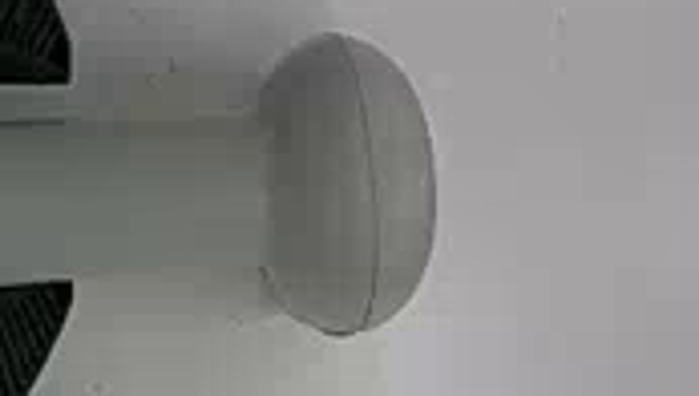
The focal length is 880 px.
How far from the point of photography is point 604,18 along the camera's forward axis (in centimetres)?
34.6

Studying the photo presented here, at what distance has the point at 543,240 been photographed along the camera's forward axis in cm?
31.2

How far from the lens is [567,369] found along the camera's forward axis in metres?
0.32

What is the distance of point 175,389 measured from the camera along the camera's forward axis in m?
0.22

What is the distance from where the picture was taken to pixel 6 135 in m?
0.17

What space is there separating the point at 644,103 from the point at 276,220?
0.743 feet

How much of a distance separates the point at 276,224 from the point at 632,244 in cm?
20.6

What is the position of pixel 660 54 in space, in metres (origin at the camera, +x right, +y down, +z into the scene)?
(0.132, -0.061, 0.368)

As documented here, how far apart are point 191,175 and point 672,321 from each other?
24.8cm

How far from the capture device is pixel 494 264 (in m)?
0.30

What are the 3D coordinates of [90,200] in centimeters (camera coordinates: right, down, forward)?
(-5.1, 0.0, 17.2)

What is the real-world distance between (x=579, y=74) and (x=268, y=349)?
169 millimetres

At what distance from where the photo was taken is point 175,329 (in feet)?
0.73

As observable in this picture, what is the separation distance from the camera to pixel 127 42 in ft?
0.72

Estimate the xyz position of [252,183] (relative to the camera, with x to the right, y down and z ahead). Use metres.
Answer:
(-0.020, -0.003, 0.183)

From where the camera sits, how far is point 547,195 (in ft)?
1.04

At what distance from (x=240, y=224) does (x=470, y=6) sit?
0.15 meters
